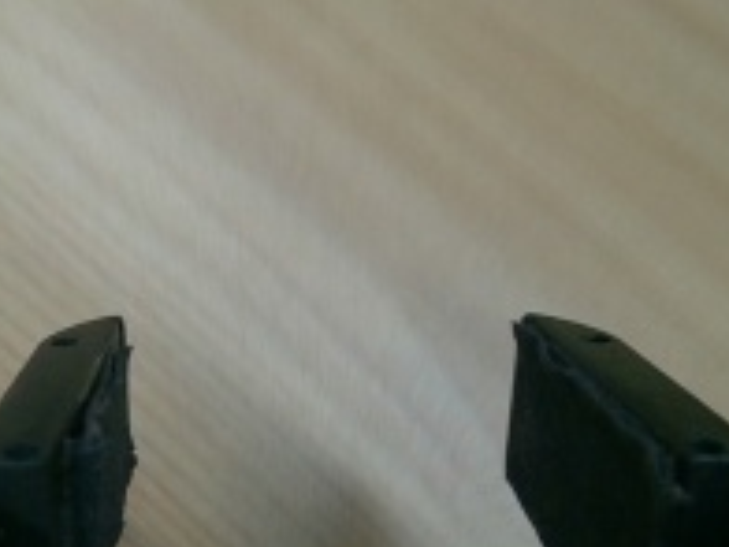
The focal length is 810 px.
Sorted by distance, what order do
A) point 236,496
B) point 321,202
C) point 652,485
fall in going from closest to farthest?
point 652,485
point 236,496
point 321,202

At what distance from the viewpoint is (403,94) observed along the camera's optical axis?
169 millimetres

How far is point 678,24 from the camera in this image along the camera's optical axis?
191 mm

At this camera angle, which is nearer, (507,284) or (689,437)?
(689,437)

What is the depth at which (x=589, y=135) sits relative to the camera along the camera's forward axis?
174mm

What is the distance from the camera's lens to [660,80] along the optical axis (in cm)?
18.4

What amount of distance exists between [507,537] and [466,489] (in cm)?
1.0

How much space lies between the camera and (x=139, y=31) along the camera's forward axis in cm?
16.1

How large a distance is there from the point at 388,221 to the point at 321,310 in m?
0.023

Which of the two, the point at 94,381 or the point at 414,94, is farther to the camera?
the point at 414,94

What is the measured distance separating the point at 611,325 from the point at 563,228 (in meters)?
0.021

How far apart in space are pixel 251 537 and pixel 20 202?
0.240 ft

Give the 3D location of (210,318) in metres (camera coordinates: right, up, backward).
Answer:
(-0.028, -0.008, -0.142)

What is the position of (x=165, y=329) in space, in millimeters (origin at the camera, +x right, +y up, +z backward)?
(-35, -10, -139)

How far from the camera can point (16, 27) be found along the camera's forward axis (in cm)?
15.6

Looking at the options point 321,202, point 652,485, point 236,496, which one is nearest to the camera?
point 652,485

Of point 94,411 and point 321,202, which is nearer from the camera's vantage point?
point 94,411

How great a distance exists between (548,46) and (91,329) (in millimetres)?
125

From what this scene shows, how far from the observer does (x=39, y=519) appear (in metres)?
0.065

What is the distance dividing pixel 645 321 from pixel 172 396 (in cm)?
8.9

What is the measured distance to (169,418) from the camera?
13.3cm

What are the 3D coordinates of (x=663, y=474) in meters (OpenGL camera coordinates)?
(0.026, -0.018, -0.073)

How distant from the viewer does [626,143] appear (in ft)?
0.576
